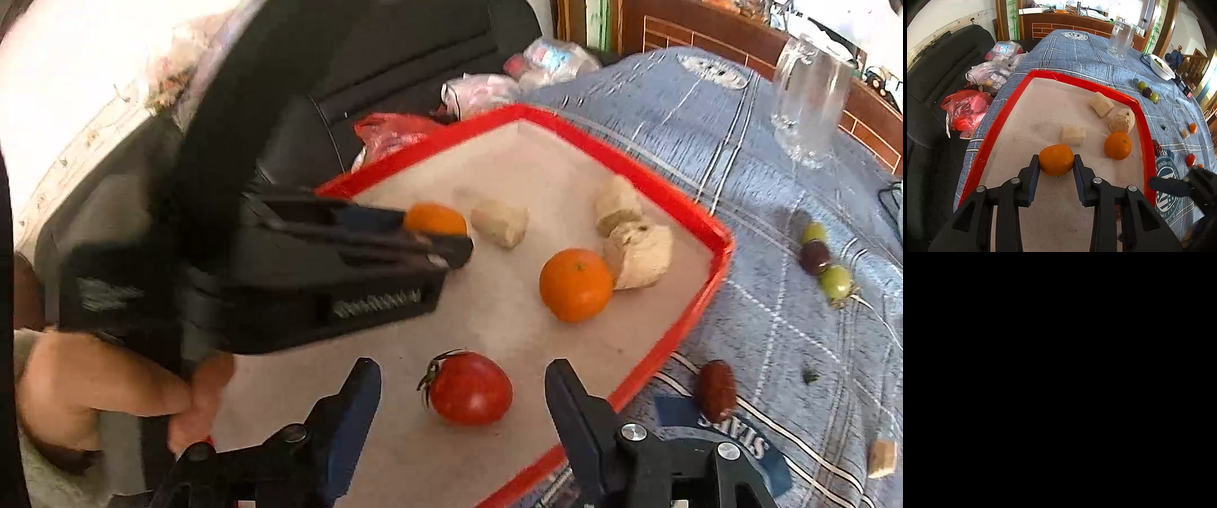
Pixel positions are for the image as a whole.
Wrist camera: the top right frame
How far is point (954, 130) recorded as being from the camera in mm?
480

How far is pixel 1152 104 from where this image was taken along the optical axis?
0.727 ft

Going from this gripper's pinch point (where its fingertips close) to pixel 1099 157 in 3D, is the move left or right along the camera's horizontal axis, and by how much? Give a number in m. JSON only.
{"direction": "right", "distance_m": 0.055}

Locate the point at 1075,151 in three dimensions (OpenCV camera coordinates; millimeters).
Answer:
(24, 30, 140)

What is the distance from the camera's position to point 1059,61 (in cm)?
22.9

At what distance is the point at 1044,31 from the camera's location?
84.6 cm

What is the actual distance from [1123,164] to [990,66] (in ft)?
2.389

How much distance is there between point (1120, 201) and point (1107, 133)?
110 millimetres

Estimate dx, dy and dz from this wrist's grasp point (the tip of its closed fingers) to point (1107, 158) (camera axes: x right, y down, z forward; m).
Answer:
(0.066, 0.005, 0.009)

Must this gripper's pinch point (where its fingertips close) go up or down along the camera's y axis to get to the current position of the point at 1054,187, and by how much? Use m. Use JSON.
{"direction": "down", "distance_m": 0.029}

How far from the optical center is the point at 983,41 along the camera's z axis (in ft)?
2.225

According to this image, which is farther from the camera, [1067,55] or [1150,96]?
[1067,55]

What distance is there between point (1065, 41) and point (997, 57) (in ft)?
1.875

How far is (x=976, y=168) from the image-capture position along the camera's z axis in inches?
3.71

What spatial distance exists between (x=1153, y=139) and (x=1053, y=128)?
187 mm

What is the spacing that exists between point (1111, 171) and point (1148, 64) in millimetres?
563

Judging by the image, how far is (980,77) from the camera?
53.8 cm

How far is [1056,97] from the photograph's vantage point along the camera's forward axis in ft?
0.596

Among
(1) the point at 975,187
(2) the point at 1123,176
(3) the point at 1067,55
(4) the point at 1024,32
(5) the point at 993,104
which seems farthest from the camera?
(4) the point at 1024,32

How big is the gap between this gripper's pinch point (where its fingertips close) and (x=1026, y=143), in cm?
3.9

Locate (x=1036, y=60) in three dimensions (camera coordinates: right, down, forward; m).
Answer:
(-0.046, -0.158, 0.250)

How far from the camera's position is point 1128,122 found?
0.445ft

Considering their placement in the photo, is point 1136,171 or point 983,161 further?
point 1136,171

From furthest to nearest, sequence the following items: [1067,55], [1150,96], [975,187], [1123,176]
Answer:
[1067,55] > [1150,96] > [1123,176] > [975,187]

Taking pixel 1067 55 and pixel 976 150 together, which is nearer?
pixel 976 150

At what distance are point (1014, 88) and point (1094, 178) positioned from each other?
0.180 m

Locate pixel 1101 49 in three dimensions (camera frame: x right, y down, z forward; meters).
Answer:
(0.171, -0.292, 0.358)
